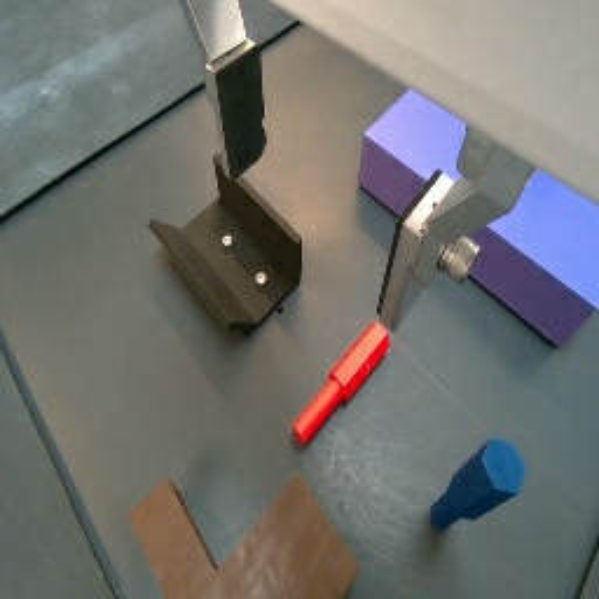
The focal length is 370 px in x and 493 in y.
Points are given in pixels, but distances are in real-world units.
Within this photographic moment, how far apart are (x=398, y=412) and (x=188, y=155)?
12.68 inches

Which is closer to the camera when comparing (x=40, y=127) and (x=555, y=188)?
(x=555, y=188)

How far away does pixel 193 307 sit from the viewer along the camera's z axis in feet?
1.139

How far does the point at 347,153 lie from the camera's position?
0.439 m

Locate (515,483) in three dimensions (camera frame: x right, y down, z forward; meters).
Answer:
(0.114, 0.071, 0.185)

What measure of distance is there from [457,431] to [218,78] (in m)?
0.267

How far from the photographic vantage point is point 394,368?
1.052ft

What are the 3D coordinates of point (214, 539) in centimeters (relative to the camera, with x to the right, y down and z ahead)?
(-5.7, 13.1, 26.3)

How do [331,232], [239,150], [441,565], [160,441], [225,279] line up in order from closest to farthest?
[239,150] → [441,565] → [160,441] → [225,279] → [331,232]

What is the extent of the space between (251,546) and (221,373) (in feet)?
0.381

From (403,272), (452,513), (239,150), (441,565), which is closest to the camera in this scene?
(403,272)

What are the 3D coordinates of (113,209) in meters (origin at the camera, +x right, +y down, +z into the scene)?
(-0.198, -0.074, 0.400)

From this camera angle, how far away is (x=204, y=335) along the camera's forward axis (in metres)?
0.334

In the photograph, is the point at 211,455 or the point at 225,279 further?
the point at 225,279

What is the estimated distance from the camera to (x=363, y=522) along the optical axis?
26.8 centimetres

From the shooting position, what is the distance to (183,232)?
1.221 ft

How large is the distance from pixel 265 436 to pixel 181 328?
0.110 metres

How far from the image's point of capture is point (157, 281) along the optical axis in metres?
0.359

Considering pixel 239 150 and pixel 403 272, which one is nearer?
pixel 403 272

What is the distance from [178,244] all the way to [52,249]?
14.6 centimetres

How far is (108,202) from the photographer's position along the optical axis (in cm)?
40.5

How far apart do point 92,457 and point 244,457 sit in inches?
4.76

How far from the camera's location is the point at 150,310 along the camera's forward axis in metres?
0.345
